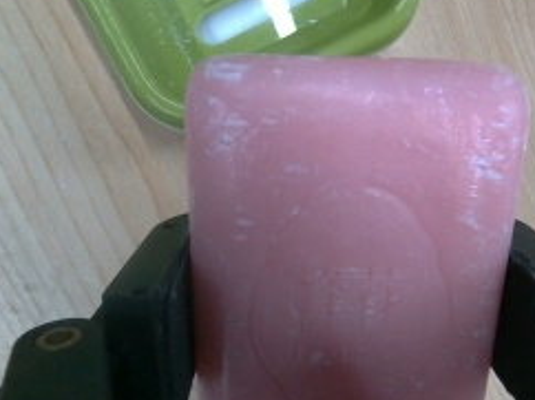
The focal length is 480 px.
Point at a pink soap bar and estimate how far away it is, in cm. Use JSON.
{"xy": [357, 153], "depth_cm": 6.5}
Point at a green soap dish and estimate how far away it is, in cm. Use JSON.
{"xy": [173, 16], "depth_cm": 15.0}
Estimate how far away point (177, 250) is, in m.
0.079
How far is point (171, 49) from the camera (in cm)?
14.5
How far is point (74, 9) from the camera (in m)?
0.162
